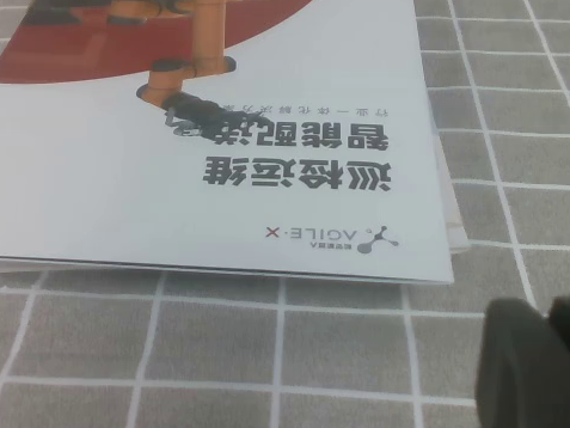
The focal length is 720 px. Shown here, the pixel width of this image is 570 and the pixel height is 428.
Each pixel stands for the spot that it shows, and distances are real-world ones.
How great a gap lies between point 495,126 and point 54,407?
23.9 cm

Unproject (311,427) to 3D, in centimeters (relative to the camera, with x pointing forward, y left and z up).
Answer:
(23.3, -0.8, -6.9)

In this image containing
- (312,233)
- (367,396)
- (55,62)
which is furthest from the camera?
(55,62)

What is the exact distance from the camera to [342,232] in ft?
0.877

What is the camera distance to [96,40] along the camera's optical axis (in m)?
0.366

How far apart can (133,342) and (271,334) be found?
0.050 metres

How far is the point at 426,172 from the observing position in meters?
0.292

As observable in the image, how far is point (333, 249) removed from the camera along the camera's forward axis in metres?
0.261

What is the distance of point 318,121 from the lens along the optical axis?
1.043 ft

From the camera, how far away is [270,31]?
0.374 m

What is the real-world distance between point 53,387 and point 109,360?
0.020 metres

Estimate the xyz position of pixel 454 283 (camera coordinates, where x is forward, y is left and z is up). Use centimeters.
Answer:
(27.9, -6.5, -2.7)

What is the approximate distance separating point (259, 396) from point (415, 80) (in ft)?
0.571

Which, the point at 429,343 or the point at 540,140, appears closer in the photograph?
the point at 429,343

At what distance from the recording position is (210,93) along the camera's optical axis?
1.091ft

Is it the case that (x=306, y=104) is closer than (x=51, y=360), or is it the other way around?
(x=51, y=360)

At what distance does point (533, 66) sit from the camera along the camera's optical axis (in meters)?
0.395

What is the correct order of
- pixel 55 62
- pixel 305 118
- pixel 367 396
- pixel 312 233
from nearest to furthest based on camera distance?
pixel 367 396 → pixel 312 233 → pixel 305 118 → pixel 55 62

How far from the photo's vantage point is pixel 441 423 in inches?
9.23

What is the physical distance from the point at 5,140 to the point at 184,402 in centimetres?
14.4

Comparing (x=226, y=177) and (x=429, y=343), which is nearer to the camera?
(x=429, y=343)

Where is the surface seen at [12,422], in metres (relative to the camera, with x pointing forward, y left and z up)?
(0.233, 0.088, -0.068)

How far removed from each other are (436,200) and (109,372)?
13.7 centimetres
